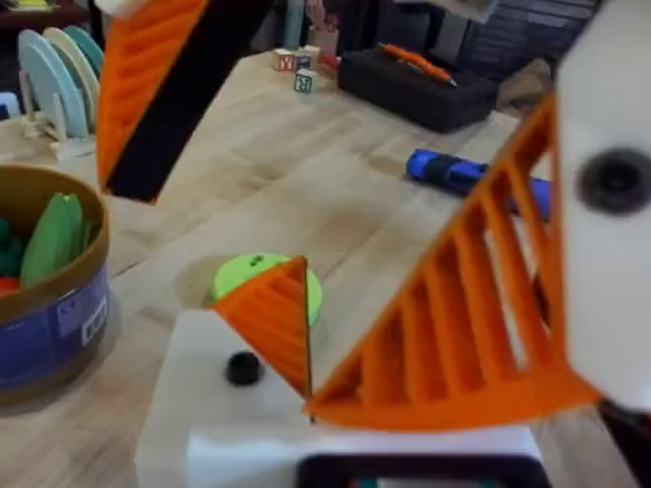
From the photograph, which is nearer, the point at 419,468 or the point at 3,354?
the point at 419,468

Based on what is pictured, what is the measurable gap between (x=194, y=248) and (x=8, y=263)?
159 mm

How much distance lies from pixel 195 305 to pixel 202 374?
288 millimetres

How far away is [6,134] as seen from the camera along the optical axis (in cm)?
56.4

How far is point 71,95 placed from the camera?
20.04 inches

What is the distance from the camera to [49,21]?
140.4 cm

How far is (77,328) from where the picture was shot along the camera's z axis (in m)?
0.287

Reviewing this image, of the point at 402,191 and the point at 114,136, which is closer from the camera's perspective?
the point at 114,136

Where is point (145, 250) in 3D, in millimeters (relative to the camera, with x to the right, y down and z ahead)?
(-161, 5, 437)

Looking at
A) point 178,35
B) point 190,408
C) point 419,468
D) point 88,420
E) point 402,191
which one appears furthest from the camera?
point 402,191

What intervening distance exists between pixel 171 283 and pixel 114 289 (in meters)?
0.044

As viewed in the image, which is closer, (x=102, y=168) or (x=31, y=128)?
(x=102, y=168)

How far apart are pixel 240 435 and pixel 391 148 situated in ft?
2.121

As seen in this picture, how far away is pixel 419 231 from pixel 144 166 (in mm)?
404

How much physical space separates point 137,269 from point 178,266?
3.4 centimetres

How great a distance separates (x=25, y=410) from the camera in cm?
29.4

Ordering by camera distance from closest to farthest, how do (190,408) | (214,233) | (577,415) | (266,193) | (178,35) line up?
(190,408), (178,35), (577,415), (214,233), (266,193)

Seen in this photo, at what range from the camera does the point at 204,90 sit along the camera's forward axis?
0.555 ft

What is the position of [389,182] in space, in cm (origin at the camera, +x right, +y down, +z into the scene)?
(8.0, -7.7, 62.2)

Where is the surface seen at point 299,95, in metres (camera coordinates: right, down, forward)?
(-0.045, -0.248, 0.827)

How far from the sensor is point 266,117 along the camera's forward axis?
72.9 cm

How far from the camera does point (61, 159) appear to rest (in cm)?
53.8

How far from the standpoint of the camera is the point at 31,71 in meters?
0.522
